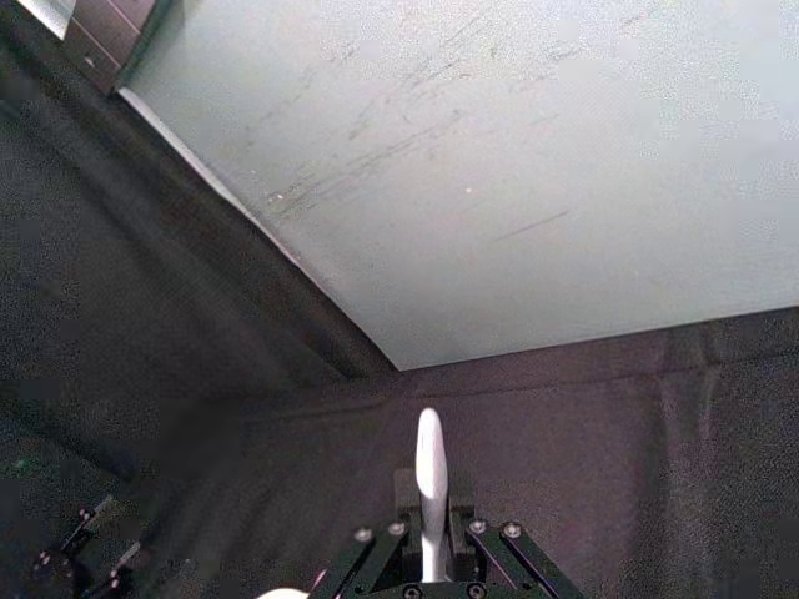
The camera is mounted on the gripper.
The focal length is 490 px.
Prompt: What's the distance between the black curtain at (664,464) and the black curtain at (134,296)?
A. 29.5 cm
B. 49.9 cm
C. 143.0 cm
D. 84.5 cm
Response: D

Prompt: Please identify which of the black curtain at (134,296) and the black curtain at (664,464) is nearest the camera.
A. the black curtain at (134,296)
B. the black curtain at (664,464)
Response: B

